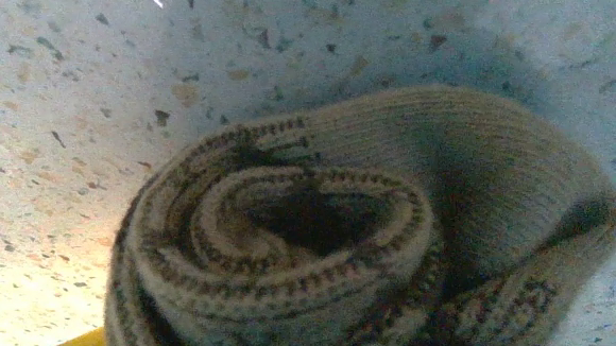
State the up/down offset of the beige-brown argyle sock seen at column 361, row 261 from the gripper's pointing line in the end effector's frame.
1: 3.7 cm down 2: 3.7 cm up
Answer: 2: 3.7 cm up
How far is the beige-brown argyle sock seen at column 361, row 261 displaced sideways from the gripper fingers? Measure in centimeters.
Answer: 1.0 cm to the right
